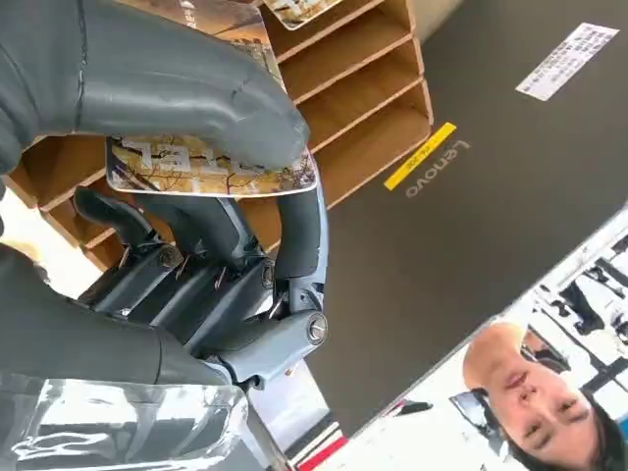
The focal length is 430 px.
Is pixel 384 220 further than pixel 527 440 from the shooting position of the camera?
No

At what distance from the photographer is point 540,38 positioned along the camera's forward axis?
0.352 m

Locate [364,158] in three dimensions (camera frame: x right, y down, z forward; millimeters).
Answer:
(31, -47, 263)

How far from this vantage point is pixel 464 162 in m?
0.340

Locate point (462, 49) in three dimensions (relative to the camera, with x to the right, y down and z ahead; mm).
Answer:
(137, -172, 398)

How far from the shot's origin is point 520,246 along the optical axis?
0.284 m

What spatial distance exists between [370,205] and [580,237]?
160 millimetres

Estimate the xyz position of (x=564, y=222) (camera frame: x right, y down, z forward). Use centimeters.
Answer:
(15.8, -0.8, 27.6)

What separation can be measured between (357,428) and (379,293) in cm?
9.7

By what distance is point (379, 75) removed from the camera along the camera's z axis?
0.256 m

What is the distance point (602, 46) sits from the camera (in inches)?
12.44

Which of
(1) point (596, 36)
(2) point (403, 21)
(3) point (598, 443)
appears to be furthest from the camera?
(3) point (598, 443)

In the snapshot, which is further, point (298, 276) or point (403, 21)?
point (403, 21)

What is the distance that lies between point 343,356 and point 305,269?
20.1cm

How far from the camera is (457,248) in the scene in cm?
30.9

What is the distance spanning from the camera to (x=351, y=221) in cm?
37.9

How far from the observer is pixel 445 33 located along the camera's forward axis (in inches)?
16.53

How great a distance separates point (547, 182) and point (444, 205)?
0.070m

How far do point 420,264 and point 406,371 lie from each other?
0.079m

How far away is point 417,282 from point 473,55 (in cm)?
21.8

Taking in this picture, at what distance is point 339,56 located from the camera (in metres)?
0.233

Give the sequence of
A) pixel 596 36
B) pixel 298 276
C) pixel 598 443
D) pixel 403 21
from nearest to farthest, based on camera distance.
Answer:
1. pixel 298 276
2. pixel 403 21
3. pixel 596 36
4. pixel 598 443

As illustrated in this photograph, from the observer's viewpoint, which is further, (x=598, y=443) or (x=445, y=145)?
(x=598, y=443)
